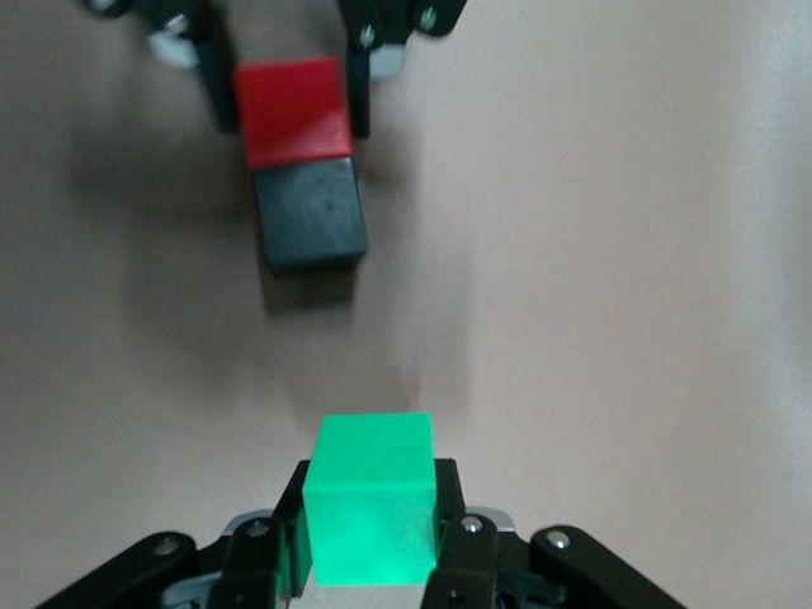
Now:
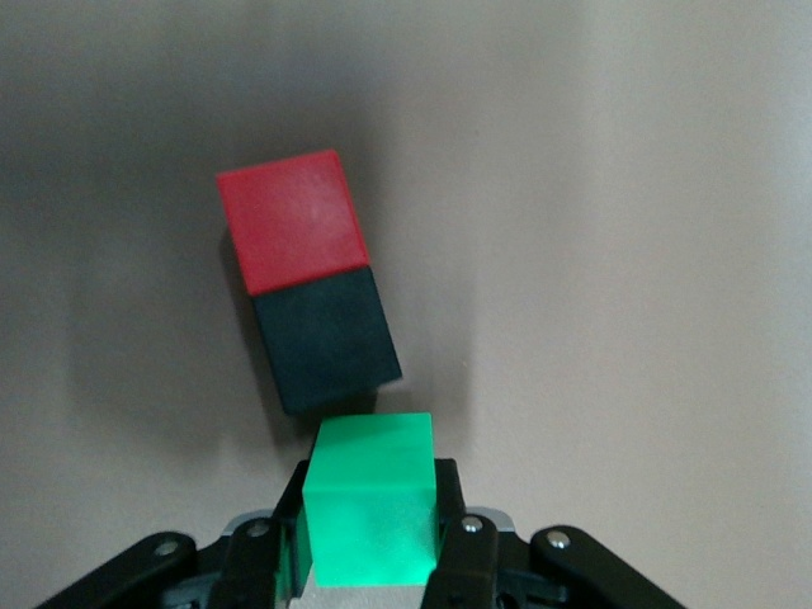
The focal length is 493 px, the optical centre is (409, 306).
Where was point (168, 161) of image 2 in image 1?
[187, 74]
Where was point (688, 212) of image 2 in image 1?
[654, 126]
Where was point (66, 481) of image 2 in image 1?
[108, 332]
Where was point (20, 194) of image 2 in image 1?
[69, 100]
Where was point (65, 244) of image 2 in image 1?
[105, 141]
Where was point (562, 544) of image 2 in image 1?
on the gripper
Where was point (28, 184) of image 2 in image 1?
[75, 92]
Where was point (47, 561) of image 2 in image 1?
[95, 393]
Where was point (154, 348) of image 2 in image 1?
[176, 228]
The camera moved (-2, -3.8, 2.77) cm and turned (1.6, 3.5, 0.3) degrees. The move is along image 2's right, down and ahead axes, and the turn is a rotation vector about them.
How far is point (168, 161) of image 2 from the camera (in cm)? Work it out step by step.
Same point in image 1: (187, 74)
Lens distortion: small
Without the rotation = (187, 74) rotated by (-1.6, -3.5, -0.3) degrees = (152, 85)
Shift in y = 85 - 161 = -76 px
Pixels from centre = 85 - 306 = -221 px
Depth = (focal length · move down - pixels from centre · move ahead) / shift = (493 · (-3.8) - (-221) · 2.77) / (-76) = (-1873.4 - (-612.17)) / (-76) = -1261.23 / (-76) = 16.6 cm
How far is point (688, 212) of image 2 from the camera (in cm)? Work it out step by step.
Same point in image 1: (654, 126)
Lens distortion: small
Without the rotation = (654, 126) rotated by (-1.6, -3.5, -0.3) degrees = (615, 145)
Shift in x = 615 - 688 = -73 px
Pixels from centre = 615 - 409 = 206 px
Depth = (focal length · move right - pixels from centre · move ahead) / shift = (493 · (-2) - 206 · 2.77) / (-73) = (-986 - 570.62) / (-73) = -1556.62 / (-73) = 21.3 cm
